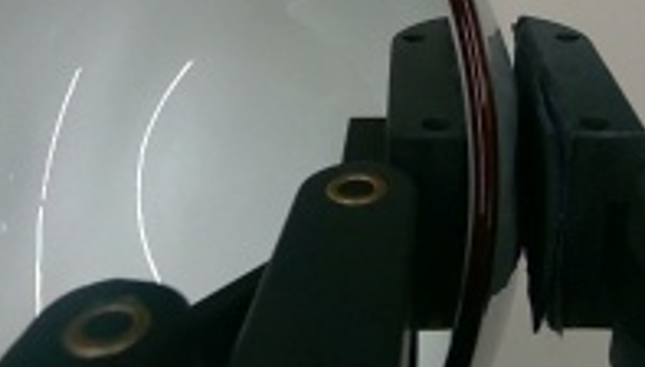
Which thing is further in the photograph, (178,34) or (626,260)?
(178,34)

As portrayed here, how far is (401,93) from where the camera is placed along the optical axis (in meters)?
0.088

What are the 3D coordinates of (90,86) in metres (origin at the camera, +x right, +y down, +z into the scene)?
(-0.050, -0.021, 0.162)

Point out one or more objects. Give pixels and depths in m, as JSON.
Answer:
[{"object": "white bowl", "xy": [70, 93], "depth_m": 0.164}]

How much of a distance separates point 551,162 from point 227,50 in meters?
0.085

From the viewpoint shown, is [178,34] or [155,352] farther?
[178,34]

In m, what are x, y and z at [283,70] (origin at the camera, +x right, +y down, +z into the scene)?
(-0.007, -0.023, 0.143)

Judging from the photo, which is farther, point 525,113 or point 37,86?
point 37,86

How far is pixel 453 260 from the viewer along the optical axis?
83mm

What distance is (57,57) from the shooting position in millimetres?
162

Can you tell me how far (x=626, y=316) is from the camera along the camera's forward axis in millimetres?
76

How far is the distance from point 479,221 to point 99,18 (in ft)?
0.354

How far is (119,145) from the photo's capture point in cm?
16.4

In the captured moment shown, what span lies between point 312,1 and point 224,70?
0.025 meters

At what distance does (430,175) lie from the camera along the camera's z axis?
0.081 meters

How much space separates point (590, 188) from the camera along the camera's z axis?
7.8 centimetres

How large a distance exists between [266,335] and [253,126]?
9.2cm

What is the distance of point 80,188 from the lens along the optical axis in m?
0.169
